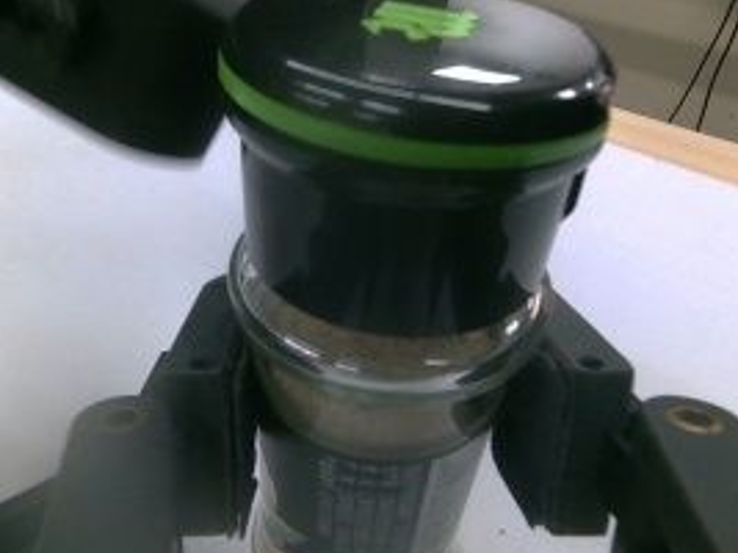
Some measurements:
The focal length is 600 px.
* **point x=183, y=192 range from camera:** 24 centimeters
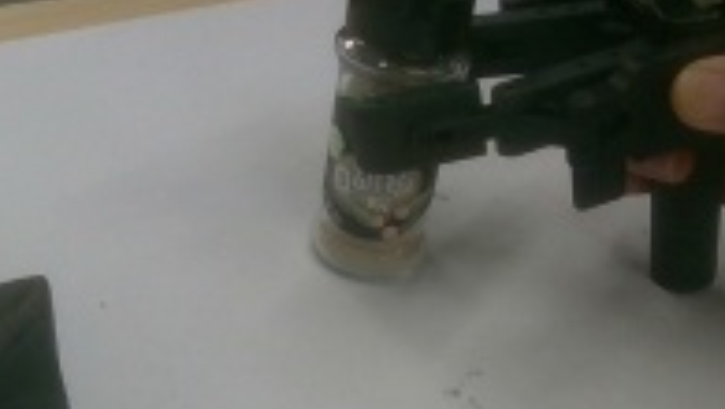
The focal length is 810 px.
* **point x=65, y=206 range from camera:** 29 centimeters
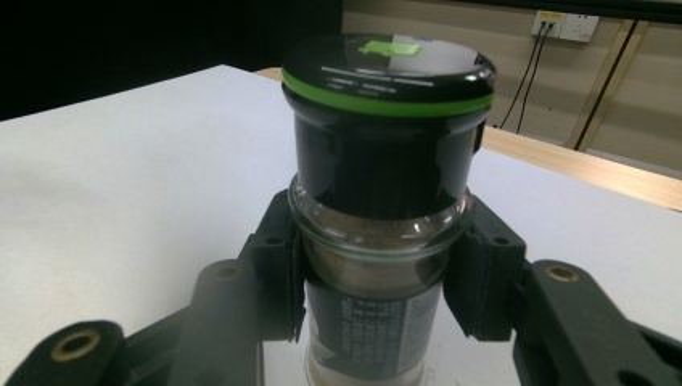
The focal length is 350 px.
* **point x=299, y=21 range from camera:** 105 centimeters
